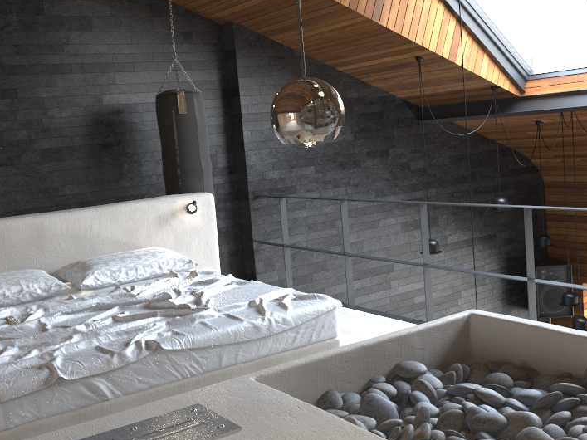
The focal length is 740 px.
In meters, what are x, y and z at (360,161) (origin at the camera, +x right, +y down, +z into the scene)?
(0.74, -0.65, 8.18)

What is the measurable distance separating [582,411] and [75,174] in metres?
4.93

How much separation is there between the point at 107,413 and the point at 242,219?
4.50 metres

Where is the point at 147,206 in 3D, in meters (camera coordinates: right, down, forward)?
(-1.06, -0.10, 5.31)

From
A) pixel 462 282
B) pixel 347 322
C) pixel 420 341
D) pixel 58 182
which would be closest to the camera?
pixel 420 341

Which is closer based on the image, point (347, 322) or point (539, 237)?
point (347, 322)

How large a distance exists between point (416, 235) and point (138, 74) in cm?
379

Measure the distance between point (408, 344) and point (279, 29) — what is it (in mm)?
4521

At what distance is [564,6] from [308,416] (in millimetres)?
5300

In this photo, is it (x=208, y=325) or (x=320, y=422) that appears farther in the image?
(x=208, y=325)

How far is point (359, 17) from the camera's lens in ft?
20.9

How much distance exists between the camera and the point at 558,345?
10.4ft

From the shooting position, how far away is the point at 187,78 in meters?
7.13

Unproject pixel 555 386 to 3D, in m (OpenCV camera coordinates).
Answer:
(1.02, 0.65, 2.93)

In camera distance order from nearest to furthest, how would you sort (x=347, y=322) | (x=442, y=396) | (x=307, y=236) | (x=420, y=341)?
1. (x=442, y=396)
2. (x=420, y=341)
3. (x=347, y=322)
4. (x=307, y=236)

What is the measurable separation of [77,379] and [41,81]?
3938 mm

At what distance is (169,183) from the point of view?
631 centimetres

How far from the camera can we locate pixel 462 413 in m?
2.72

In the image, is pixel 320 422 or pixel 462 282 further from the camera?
pixel 462 282

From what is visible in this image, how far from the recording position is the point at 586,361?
308 cm

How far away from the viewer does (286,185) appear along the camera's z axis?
25.0 feet

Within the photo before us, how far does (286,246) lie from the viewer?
7089mm

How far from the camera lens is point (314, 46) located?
24.2 ft
